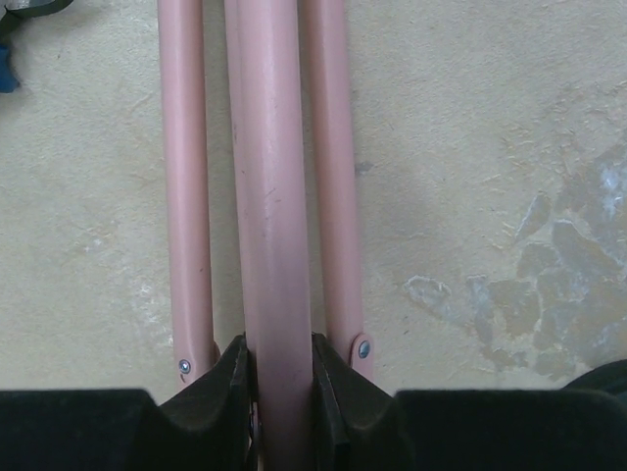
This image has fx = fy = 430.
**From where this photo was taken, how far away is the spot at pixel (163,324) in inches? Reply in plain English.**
Relative to the camera, the spot at pixel (163,324) sits at a depth of 7.0 inches.

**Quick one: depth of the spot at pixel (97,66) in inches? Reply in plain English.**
By my estimate, the spot at pixel (97,66) is 6.0 inches from the camera.

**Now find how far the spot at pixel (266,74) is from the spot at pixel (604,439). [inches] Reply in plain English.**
The segment joining the spot at pixel (604,439) and the spot at pixel (266,74) has a length of 3.4 inches.

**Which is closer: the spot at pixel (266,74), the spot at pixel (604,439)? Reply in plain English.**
From the camera's viewpoint, the closer of the spot at pixel (266,74) and the spot at pixel (604,439) is the spot at pixel (604,439).

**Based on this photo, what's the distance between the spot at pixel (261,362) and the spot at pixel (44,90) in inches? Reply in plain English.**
In the real scene, the spot at pixel (261,362) and the spot at pixel (44,90) are separated by 5.2 inches, point to point.

